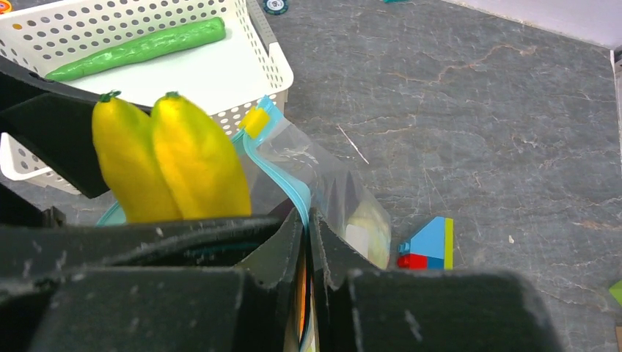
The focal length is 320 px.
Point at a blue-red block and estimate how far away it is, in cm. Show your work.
Location: (429, 246)
Edge pixels: (402, 243), (452, 243)
Apparent size = 452 - 402 = 50 px
Real size ≈ 5.6 cm
Depth = focal length * real size / apparent size = 320 * 5.6 / 50 = 35.8 cm
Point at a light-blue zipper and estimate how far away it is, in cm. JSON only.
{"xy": [282, 176], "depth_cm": 13.9}
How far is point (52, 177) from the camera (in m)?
0.304
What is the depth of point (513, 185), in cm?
41.8
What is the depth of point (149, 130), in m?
0.123
